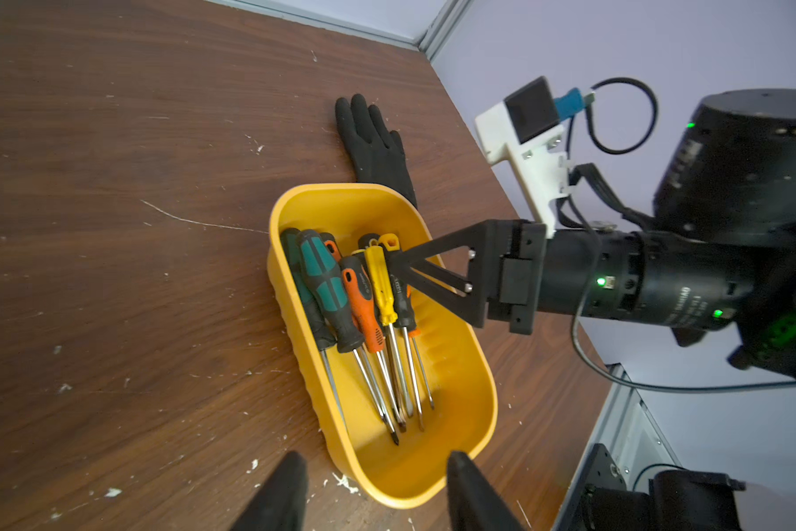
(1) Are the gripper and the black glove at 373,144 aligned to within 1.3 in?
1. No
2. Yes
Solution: 1
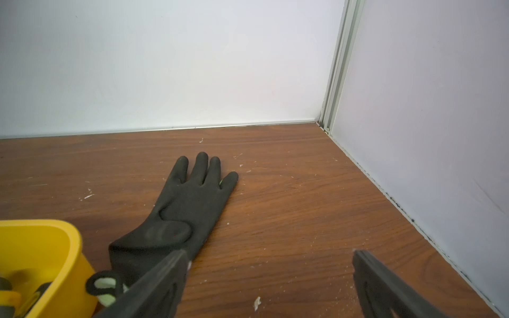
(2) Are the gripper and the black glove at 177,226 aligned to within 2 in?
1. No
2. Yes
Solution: 1
